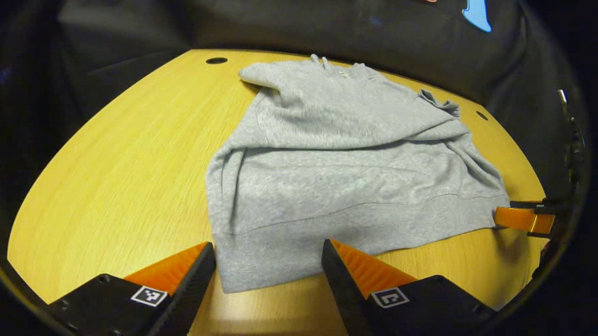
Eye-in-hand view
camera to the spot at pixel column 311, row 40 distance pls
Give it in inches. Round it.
~18 in

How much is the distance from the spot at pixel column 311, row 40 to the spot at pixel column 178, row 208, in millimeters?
~529 mm

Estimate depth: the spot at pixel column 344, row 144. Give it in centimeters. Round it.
~24 cm

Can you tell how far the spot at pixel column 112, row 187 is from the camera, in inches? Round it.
~6 in

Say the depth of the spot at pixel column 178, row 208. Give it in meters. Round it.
~0.16 m

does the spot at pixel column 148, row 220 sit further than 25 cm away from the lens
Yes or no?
no

